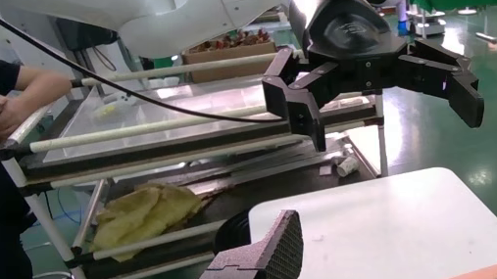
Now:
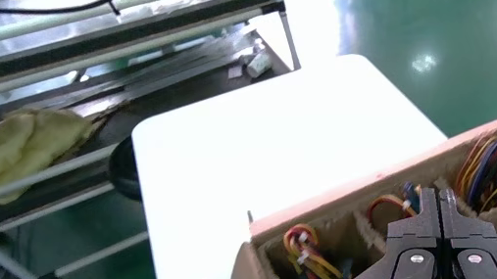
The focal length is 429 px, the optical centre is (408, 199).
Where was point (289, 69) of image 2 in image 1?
[376, 172]
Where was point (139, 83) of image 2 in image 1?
[244, 171]
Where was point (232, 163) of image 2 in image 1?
[334, 250]
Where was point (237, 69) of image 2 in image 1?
[327, 167]
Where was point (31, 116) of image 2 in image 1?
[158, 189]
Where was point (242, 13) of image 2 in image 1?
[349, 124]
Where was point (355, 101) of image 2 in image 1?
[444, 208]
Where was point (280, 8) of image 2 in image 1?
[380, 122]
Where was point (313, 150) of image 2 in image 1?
[406, 247]
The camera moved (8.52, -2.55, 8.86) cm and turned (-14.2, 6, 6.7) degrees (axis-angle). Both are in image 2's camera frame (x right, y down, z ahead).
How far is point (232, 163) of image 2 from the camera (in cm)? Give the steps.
In image 1: (334, 250)
Lens distortion: small
Without the rotation = (334, 250) rotated by (14.2, -6, -6.7) degrees = (287, 154)
Parallax in x = 287 - 232 = 55 px
Pixels from centre = 287 - 408 = -121 px
Depth = (focal length * move right - pixels from centre * move ahead) / parallax = (429 * 8.52 - (-121) * 8.86) / 55 = (3655.08 - (-1072.06)) / 55 = 4727.14 / 55 = 85.9 cm
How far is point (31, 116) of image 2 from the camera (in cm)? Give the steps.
In image 1: (158, 189)
Lens distortion: too large to triangulate
Estimated depth ~ 130.9 cm
